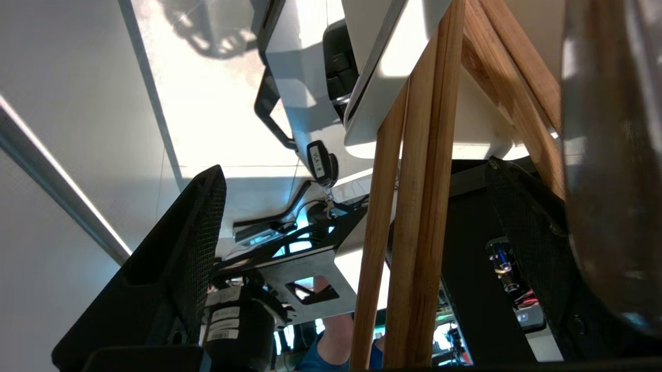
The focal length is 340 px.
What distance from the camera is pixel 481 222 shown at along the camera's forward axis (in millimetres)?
359

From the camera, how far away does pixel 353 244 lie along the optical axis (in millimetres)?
391

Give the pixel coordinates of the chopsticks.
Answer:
[408, 216]

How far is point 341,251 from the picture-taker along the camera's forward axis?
39.8cm
